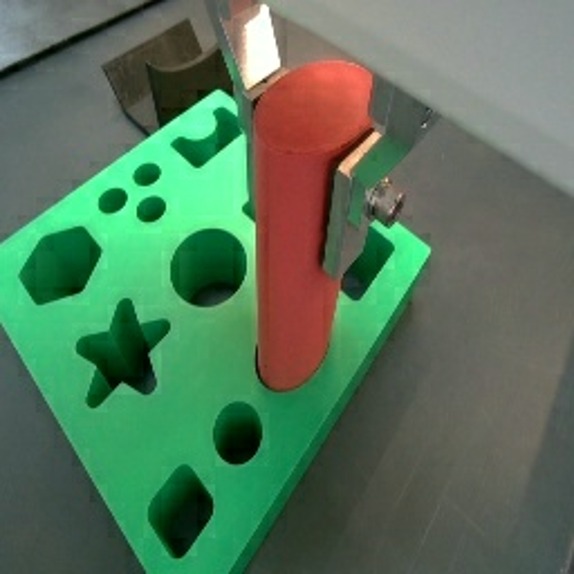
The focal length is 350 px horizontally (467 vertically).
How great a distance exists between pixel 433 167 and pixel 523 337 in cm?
16.2

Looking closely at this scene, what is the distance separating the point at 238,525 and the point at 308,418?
56 mm

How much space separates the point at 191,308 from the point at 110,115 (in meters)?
0.269

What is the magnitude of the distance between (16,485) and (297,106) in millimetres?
245

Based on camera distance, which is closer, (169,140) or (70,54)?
(169,140)

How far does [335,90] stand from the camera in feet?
0.434

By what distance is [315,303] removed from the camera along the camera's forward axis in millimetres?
173

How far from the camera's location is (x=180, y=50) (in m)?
0.427

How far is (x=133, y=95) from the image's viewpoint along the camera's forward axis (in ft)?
1.303

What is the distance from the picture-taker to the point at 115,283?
0.236 m

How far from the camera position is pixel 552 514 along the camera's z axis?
0.226 m

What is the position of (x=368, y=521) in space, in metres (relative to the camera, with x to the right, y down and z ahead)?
(0.056, 0.110, 0.221)

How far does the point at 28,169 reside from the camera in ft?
1.163

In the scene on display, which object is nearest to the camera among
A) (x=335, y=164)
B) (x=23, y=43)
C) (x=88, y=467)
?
(x=335, y=164)

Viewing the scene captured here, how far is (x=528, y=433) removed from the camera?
0.819ft

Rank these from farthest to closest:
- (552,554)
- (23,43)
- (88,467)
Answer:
1. (23,43)
2. (552,554)
3. (88,467)

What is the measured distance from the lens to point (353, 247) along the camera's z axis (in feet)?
0.479

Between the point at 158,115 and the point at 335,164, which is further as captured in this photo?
the point at 158,115

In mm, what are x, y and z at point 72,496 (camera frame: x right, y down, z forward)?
(-132, 99, 221)

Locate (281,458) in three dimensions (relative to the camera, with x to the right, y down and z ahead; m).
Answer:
(0.001, 0.068, 0.188)

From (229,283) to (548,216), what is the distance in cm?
32.0

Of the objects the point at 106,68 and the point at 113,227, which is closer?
the point at 113,227

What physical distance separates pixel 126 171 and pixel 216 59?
0.147 m
